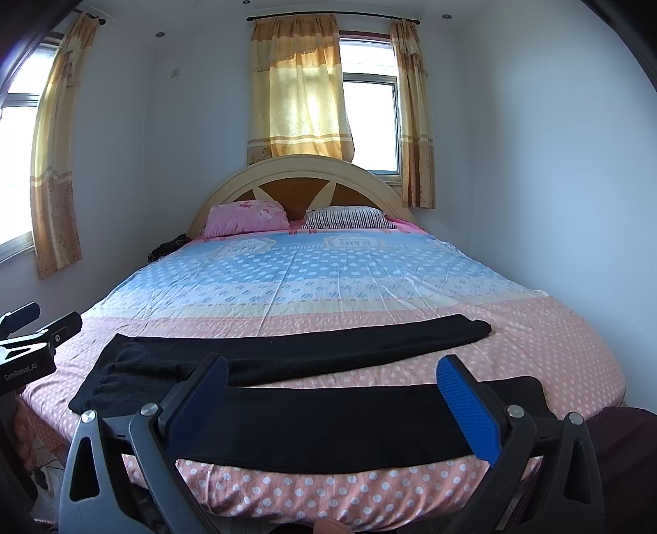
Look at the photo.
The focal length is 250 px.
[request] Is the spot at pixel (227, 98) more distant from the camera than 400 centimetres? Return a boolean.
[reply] False
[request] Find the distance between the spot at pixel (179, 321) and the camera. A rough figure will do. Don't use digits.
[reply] Fifty-eight centimetres
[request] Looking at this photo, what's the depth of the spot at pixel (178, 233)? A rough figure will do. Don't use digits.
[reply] One hundred ninety-nine centimetres
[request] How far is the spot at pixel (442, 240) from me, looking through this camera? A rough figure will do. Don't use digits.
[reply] Two hundred eleven centimetres
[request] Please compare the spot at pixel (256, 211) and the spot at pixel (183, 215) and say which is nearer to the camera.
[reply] The spot at pixel (256, 211)
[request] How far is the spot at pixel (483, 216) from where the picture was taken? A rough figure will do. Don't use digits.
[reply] One hundred eighty-six centimetres
